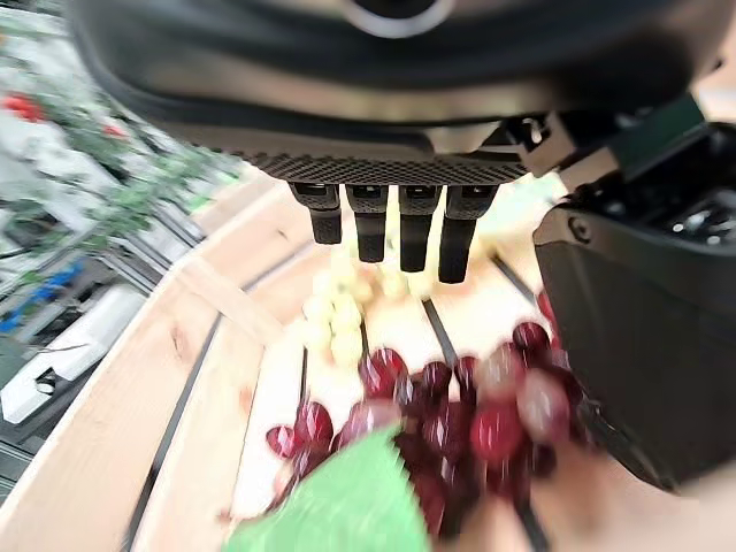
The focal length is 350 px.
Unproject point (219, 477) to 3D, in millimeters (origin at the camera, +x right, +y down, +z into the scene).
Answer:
(-126, 141, 261)

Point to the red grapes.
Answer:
(459, 419)

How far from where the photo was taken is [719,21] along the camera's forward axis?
1.64 inches

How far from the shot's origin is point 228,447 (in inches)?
11.09

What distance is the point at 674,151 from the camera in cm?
5.3

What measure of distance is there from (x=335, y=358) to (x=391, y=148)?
264 millimetres

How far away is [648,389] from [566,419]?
9.0 cm

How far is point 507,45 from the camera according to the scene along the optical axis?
0.142 ft

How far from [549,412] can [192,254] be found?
37.2 cm

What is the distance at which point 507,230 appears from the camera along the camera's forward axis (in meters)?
0.273

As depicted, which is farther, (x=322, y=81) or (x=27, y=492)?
(x=27, y=492)

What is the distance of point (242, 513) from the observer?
0.250m

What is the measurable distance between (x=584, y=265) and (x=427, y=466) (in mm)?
121

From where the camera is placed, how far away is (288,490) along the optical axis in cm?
16.6

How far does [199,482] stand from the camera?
0.814ft

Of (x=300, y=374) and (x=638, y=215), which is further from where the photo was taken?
(x=300, y=374)

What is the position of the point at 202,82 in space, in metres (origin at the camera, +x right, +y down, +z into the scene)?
(-0.025, -0.028, 0.048)
